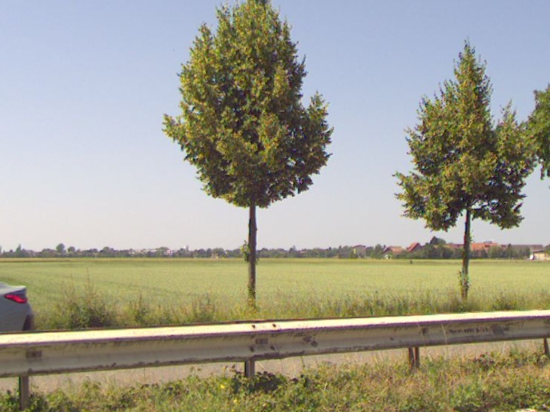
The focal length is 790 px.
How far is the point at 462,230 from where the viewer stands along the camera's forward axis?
30.0 metres

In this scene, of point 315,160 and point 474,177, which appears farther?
point 474,177

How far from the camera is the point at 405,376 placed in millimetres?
7593

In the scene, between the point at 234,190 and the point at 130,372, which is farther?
the point at 234,190

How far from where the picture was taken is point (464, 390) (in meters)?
7.13

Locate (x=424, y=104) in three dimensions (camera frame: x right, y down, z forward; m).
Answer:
(5.71, -3.73, 30.67)

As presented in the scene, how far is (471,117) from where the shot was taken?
29105 millimetres

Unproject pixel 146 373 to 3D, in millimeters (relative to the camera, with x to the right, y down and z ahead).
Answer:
(-1218, 1533, 7394)

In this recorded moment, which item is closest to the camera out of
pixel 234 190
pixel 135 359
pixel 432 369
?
pixel 135 359

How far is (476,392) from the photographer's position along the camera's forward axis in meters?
7.33

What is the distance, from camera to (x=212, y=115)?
925 inches

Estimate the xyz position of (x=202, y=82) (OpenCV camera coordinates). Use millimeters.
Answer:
(-2147, -3530, 23502)

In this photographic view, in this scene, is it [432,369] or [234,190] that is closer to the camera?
[432,369]

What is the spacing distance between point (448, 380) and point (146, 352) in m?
2.67

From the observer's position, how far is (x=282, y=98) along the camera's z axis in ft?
77.9

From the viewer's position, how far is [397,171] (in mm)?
30845

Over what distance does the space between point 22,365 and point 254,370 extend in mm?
2195

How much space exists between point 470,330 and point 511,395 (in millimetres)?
1127

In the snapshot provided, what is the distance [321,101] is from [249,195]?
11.3 ft

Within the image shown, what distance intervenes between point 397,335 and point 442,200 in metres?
22.5

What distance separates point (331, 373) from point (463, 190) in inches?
922

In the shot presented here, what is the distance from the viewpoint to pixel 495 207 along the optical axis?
29.6 metres

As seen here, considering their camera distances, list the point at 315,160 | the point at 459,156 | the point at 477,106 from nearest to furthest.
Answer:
the point at 315,160
the point at 459,156
the point at 477,106
